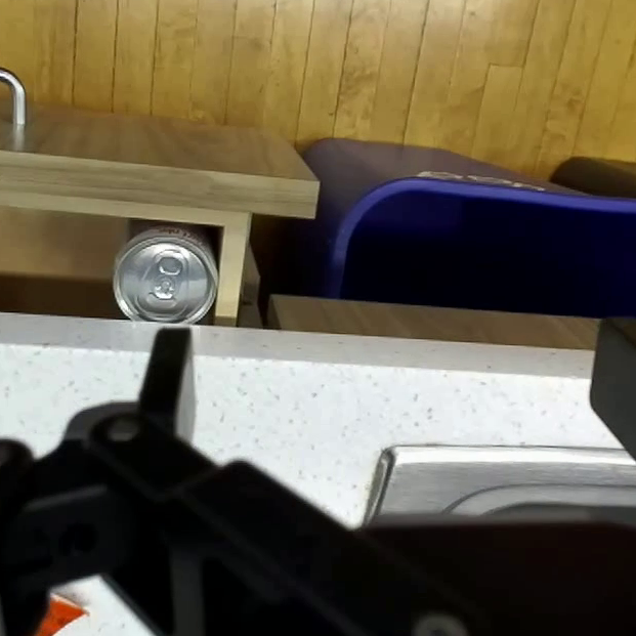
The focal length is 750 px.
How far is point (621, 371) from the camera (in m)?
0.15
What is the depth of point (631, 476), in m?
0.40
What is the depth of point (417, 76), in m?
1.18
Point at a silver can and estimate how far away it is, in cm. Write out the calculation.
Location: (167, 276)
Endpoints: (115, 268), (218, 278)
Apparent size = √((218 - 115)² + (278 - 268)²) = 103 px
True size ≈ 5.5 cm
Depth = focal length · true size / apparent size = 750 · 5.5 / 103 = 40.0 cm
